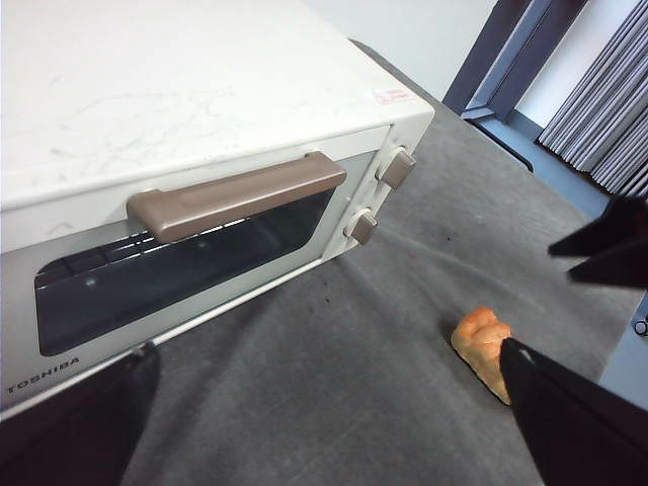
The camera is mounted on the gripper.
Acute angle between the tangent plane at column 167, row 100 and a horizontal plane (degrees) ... 1 deg
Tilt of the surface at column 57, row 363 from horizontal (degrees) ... 89 deg
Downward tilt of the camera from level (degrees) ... 40 deg
